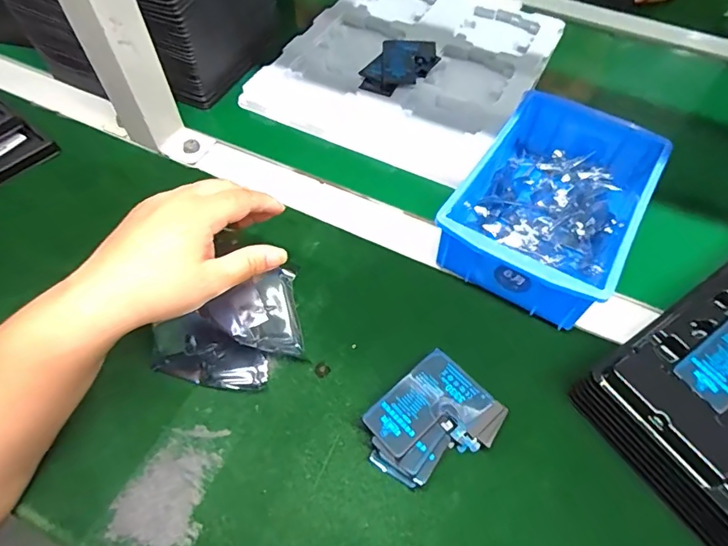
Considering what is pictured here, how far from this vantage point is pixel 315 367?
358mm

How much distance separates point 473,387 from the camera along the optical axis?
32.6 cm

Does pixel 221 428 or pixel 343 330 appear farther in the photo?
pixel 343 330

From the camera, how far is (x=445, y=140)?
497mm

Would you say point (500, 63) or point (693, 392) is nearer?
point (693, 392)

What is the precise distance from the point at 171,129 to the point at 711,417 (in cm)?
50.5

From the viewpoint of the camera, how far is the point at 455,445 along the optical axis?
323mm

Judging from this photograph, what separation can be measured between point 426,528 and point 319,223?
258 millimetres

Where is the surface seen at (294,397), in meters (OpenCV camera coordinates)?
(-0.050, 0.091, 0.346)

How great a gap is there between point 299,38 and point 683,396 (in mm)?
536

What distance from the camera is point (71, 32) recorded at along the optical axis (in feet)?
1.577

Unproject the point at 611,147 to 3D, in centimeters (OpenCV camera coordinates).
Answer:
(22.9, -11.7, 44.2)

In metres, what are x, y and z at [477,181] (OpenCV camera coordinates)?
(0.104, -0.084, 0.437)

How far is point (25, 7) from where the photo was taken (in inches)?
18.17

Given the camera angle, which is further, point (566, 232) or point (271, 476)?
point (566, 232)

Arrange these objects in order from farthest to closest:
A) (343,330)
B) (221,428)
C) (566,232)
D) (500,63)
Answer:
(500,63) > (566,232) > (343,330) > (221,428)

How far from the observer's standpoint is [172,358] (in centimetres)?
35.3

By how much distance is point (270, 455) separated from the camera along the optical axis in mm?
321

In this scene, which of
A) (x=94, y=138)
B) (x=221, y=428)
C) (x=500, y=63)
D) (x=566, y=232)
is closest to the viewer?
(x=221, y=428)

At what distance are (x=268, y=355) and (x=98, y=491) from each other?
137mm

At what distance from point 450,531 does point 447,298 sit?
0.169m

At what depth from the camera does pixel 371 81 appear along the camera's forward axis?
52.5 cm

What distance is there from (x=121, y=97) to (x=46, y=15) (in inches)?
5.53
